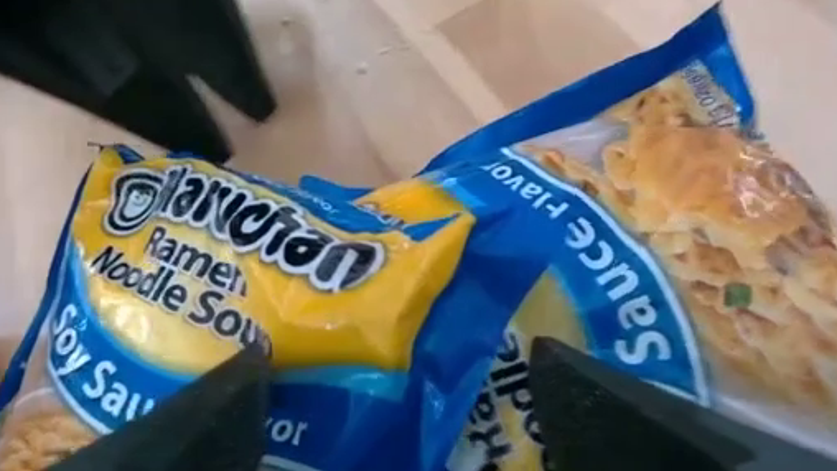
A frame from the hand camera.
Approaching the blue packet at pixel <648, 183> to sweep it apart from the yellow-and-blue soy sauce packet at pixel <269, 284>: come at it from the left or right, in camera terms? left
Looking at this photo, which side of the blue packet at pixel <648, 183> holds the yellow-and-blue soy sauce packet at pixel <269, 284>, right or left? left
